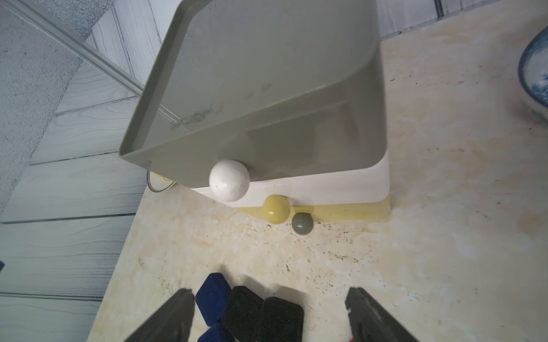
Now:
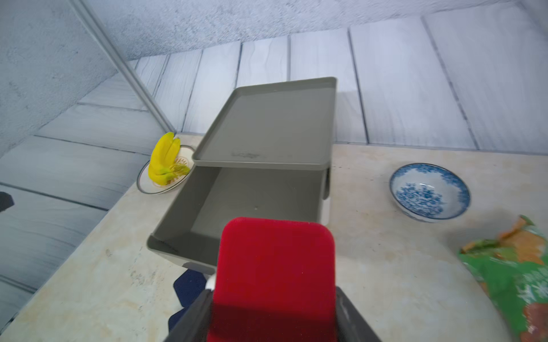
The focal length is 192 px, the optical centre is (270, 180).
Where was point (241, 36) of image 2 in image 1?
out of view
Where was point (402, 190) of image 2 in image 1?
[544, 80]
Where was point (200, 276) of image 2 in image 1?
[221, 287]
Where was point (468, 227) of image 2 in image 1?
out of view
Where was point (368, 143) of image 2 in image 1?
[441, 16]
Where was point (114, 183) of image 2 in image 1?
[133, 186]
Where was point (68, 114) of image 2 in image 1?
[54, 131]
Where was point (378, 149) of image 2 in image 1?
[464, 19]
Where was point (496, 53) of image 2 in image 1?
out of view
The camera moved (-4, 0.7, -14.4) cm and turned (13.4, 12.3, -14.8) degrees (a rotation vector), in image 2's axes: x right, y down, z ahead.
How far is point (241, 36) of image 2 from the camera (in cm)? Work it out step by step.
Match in image 1: out of view, so can't triangulate
Estimated depth ≈ 47.3 cm
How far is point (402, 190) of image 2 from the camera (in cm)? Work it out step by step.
Match in image 1: (544, 80)
Lens distortion: small, but non-square pixels can throw off triangulation
Estimated depth ≈ 39.3 cm
